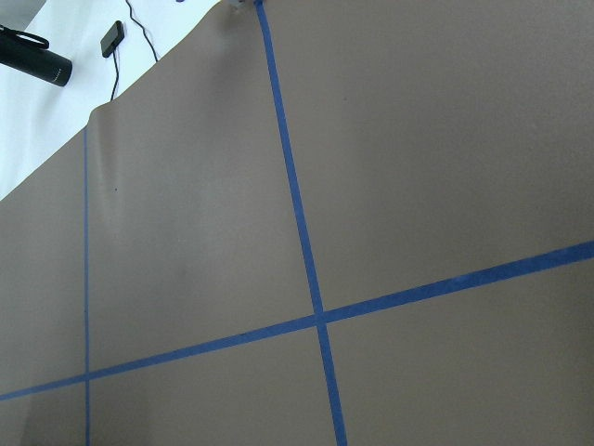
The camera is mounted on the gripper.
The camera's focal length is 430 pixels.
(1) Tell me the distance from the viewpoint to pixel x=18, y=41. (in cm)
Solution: It's about 99.3 cm away.
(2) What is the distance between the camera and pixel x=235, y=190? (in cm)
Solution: The depth is 46.5 cm.
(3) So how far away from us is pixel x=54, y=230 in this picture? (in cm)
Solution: 72.5 cm.
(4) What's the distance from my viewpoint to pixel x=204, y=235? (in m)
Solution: The camera is 0.484 m from pixel x=204, y=235.
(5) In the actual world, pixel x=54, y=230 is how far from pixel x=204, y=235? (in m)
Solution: 0.390 m or so.
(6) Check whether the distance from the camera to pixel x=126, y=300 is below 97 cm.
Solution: Yep
